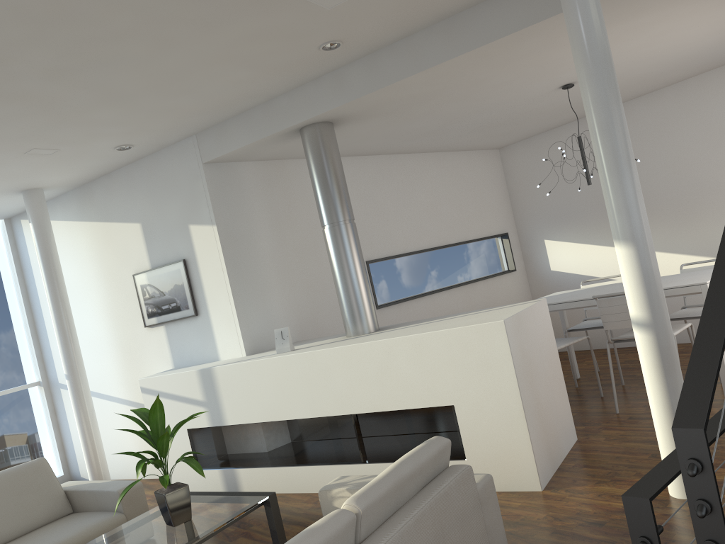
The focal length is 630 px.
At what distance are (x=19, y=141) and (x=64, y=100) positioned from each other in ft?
2.16

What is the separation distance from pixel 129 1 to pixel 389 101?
178 centimetres

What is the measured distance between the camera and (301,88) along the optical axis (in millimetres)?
3790

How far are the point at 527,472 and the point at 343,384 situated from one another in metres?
1.09

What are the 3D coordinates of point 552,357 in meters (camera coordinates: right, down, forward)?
(1.07, 0.39, 3.53)

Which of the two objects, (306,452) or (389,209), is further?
(389,209)

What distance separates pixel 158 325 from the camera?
475cm

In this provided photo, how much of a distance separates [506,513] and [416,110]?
2.59 metres

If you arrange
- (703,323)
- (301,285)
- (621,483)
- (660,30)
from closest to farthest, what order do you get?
(703,323), (621,483), (660,30), (301,285)

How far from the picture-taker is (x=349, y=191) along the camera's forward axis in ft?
16.9

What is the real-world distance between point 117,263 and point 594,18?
3808mm

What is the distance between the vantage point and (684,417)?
3.36 feet

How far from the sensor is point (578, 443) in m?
3.58

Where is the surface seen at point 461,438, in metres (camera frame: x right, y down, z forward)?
(0.50, 0.76, 3.21)

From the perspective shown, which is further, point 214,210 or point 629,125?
point 629,125

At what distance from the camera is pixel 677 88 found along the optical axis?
206 inches

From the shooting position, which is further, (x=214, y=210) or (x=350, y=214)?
(x=214, y=210)

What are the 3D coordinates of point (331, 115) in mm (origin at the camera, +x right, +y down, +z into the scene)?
(-188, -1054, 3833)

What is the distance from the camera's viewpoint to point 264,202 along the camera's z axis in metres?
4.59

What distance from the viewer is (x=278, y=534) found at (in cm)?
297

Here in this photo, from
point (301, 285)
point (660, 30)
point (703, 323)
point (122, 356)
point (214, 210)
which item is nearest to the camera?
point (703, 323)

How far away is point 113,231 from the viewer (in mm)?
4871

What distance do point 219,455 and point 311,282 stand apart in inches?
55.8
